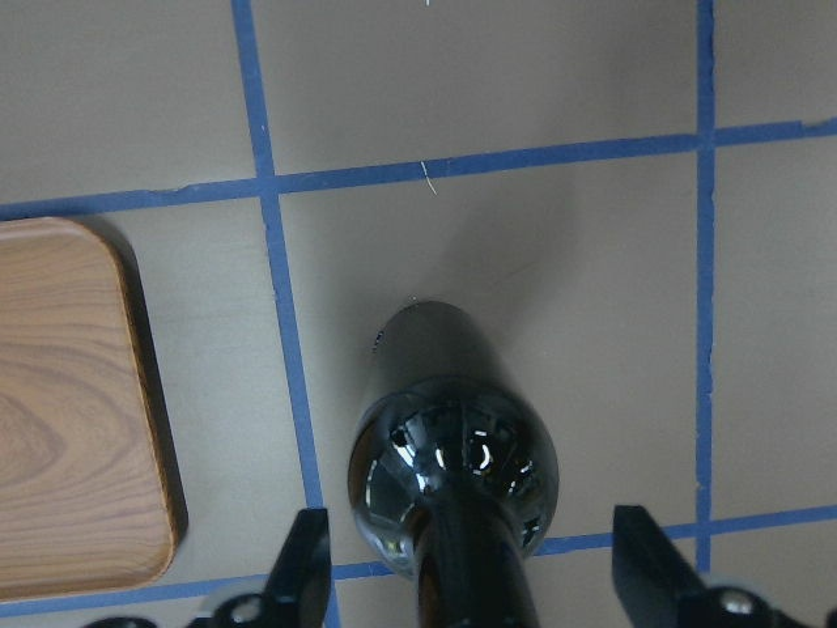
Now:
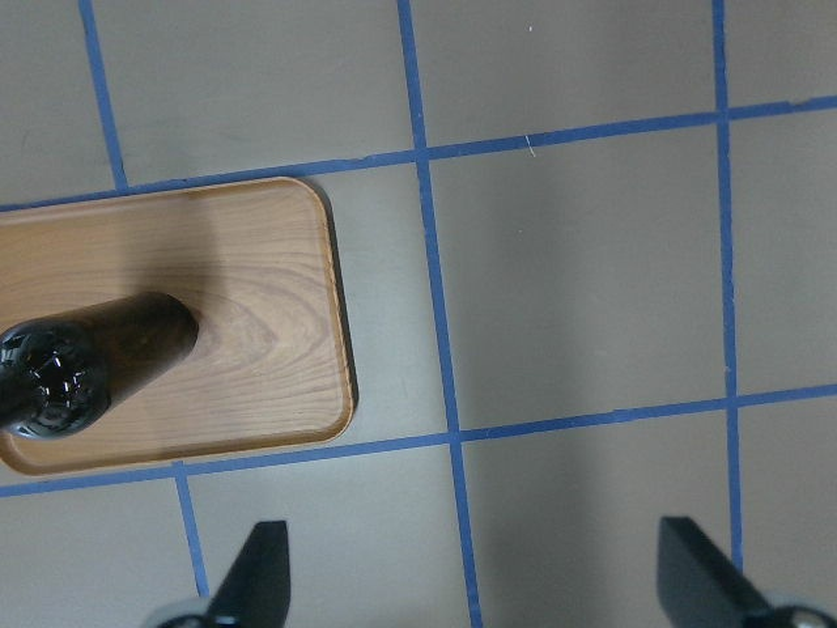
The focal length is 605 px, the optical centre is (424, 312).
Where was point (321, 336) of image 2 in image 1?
[128, 442]
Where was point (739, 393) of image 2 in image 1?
[713, 516]
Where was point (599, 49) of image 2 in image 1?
[530, 35]
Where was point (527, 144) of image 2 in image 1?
[424, 174]
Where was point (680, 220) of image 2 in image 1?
[641, 286]
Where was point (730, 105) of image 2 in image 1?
[717, 125]
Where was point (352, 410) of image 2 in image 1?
[175, 542]
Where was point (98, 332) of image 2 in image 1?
out of view
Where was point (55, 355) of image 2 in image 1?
out of view
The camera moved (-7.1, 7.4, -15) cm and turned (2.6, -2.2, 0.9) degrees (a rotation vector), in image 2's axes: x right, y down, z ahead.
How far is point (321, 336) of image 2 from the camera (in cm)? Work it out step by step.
In image 1: (128, 442)
Lens distortion: small
Without the rotation = (128, 442) rotated by (-2.6, 2.2, -0.9) degrees = (155, 473)
Shift in x = 155 - 321 = -166 px
Pixels from centre = 155 - 424 = -269 px
Depth = (focal length × move right - pixels from centre × move ahead) / shift = (605 × (-7.1) - (-269) × (-15)) / (-166) = (-4295.5 - 4035) / (-166) = -8330.5 / (-166) = 50.2 cm
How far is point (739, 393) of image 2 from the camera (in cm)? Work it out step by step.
In image 1: (713, 516)
Lens distortion: small
Without the rotation = (713, 516) rotated by (-2.6, 2.2, -0.9) degrees = (751, 547)
Shift in y = 547 - 393 = 154 px
Pixels from centre = 547 - 312 = 235 px
Depth = (focal length × move down - pixels from centre × move ahead) / shift = (605 × 7.4 - 235 × (-15)) / 154 = (4477 - (-3525)) / 154 = 8002 / 154 = 52.0 cm
